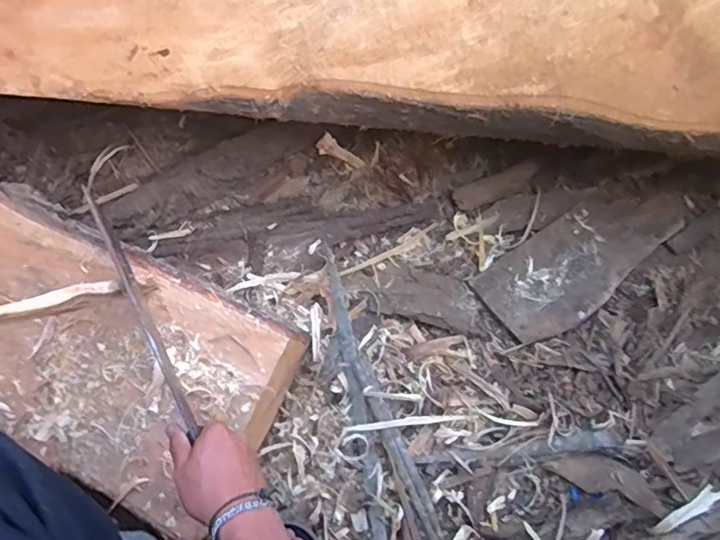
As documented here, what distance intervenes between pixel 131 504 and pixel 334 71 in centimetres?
56.2

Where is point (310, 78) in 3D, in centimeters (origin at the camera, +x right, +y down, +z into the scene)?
(-6.0, -23.4, 68.8)

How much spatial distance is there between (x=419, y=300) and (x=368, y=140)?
0.307m

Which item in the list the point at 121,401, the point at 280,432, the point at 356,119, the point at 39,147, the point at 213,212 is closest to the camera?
the point at 121,401

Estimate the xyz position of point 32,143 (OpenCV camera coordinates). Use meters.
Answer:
(-0.614, -0.237, 1.053)

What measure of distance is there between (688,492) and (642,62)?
56.4cm

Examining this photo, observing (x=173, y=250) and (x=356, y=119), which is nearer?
(x=356, y=119)

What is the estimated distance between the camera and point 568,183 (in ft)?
3.082

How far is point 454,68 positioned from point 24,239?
56.9cm

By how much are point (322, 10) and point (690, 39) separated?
0.442 m

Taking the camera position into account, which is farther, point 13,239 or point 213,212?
point 213,212

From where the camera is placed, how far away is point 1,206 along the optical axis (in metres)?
0.695

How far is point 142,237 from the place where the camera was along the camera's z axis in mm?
921

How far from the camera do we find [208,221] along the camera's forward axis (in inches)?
36.62

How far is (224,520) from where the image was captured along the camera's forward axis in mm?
457

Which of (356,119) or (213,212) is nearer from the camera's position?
(356,119)

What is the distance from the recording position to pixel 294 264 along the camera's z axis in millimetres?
877

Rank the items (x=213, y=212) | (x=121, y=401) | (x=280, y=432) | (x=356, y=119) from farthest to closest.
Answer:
(x=213, y=212)
(x=280, y=432)
(x=356, y=119)
(x=121, y=401)

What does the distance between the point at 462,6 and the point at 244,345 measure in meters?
0.476

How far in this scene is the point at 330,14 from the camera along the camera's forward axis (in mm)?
667

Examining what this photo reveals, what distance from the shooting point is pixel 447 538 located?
77.7cm

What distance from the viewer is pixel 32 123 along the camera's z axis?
106.7cm

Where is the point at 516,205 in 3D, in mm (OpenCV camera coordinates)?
(259, -107, 930)
